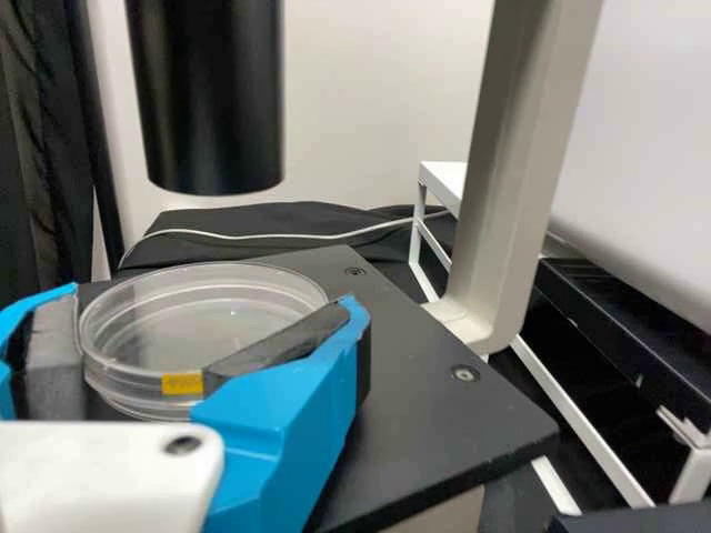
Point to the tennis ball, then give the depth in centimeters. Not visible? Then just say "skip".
skip
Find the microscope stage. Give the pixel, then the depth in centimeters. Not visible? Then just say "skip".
(450, 416), 18.2 centimeters
